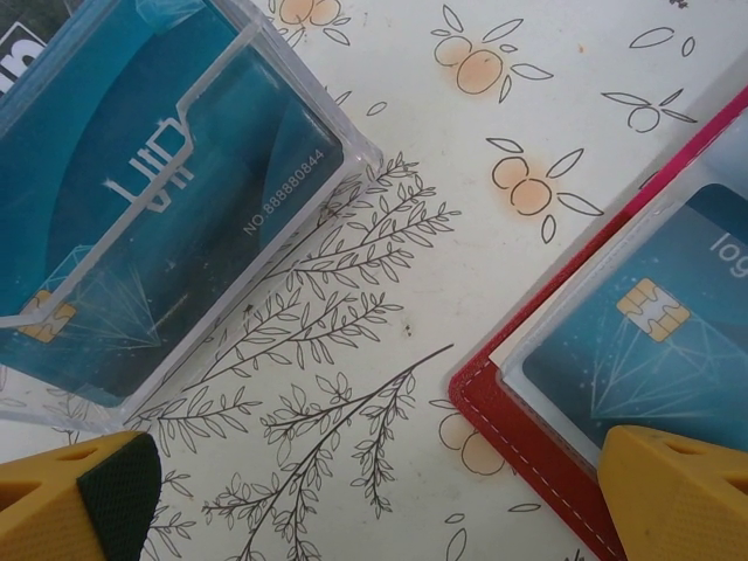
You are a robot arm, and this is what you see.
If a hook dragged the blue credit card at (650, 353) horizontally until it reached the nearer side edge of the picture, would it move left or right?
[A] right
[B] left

[A]

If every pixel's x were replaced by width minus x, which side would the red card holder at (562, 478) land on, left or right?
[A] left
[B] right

[A]

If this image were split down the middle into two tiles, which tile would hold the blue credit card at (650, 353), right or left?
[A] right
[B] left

[A]

